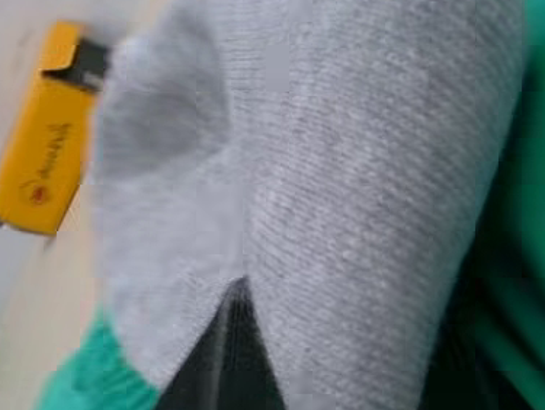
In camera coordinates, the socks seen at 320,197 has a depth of 62 millimetres.
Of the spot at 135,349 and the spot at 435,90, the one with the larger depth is the spot at 135,349.
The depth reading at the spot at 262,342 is 68 millimetres.
